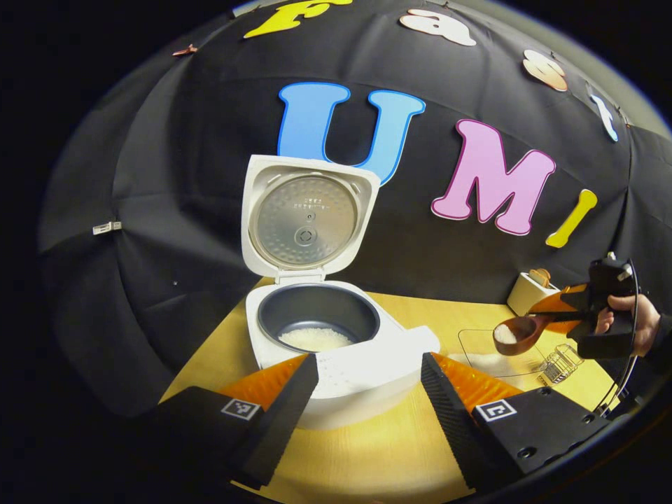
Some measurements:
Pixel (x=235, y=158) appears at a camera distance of 479 millimeters.
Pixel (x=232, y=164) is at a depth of 487 millimeters.
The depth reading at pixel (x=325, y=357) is 222 millimeters.
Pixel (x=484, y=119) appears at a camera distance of 362 millimeters.
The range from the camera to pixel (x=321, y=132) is 437 millimeters.
